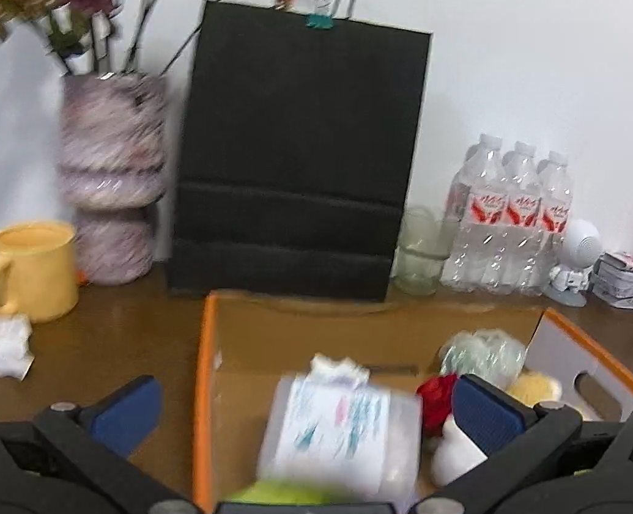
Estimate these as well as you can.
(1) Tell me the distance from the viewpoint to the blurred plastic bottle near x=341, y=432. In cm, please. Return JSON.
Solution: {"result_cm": 23.1}
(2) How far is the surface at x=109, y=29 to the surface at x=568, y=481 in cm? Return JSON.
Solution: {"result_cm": 47.8}
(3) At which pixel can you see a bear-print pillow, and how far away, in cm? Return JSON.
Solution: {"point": null, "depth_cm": null}
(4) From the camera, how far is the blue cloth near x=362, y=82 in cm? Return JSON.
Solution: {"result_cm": null}
